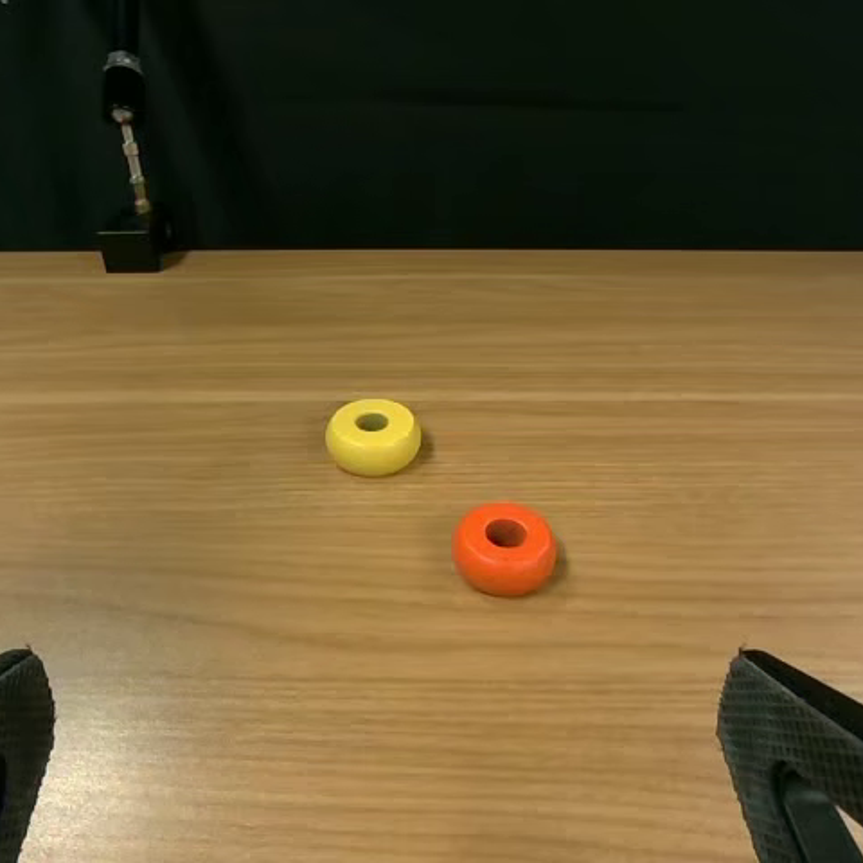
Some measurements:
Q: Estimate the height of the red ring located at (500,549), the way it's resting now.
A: The red ring located at (500,549) rises 0.9 in from the table.
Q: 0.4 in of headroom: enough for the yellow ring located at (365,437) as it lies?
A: No.
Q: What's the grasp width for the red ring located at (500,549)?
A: A grasp on the red ring located at (500,549) requires a jaw opening of about 1.6 in.
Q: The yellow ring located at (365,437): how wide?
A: A gripper closing on the yellow ring located at (365,437) needs an opening of about 1.9 in.
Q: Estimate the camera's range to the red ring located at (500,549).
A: Seen from the camera, the red ring located at (500,549) lies at a depth of 11.2 in.
